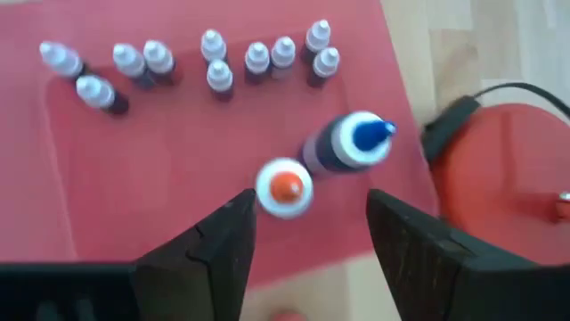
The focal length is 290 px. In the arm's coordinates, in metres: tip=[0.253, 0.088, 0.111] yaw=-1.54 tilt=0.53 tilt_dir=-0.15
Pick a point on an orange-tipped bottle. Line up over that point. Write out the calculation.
Orange-tipped bottle: at (284, 188)
Going straight down, the gripper lands at: (299, 208)
Gap right in the picture ≈ -0.008 m
Gap up in the picture ≈ 0.009 m
Picture right, in the arm's axes = (cos(yaw), sin(yaw)) = (cos(-1.54), sin(-1.54)) = (0.031, -1.000)
Picture up, in the arm's axes = (-sin(yaw), cos(yaw)) = (1.000, 0.031)
Move = gap right × picture right + gap up × picture up = -0.008 × (0.031, -1.000) + 0.009 × (1.000, 0.031) = (0.009, 0.008) m
Goal = tip + move = (0.253, 0.088) + (0.009, 0.008) = (0.262, 0.096) m
Length of the move = √(0.009² + 0.008²) = 0.012 m
Lined up before moving (within 0.02 m)? 0.012 < 0.02, so yes
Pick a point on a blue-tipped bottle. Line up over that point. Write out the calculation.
Blue-tipped bottle: at (350, 142)
Going straight down, the gripper lands at: (299, 208)
Gap right in the picture ≈ 0.026 m
Gap up in the picture ≈ 0.033 m
Picture right, in the arm's axes = (cos(yaw), sin(yaw)) = (cos(-1.54), sin(-1.54)) = (0.031, -1.000)
Picture up, in the arm's axes = (-sin(yaw), cos(yaw)) = (1.000, 0.031)
Move = gap right × picture right + gap up × picture up = 0.026 × (0.031, -1.000) + 0.033 × (1.000, 0.031) = (0.034, -0.025) m
Goal = tip + move = (0.253, 0.088) + (0.034, -0.025) = (0.287, 0.063) m
Length of the move = √(0.034² + (-0.025)²) = 0.042 m
Lined up before moving (within 0.02 m)? 0.042 ≥ 0.02, so no
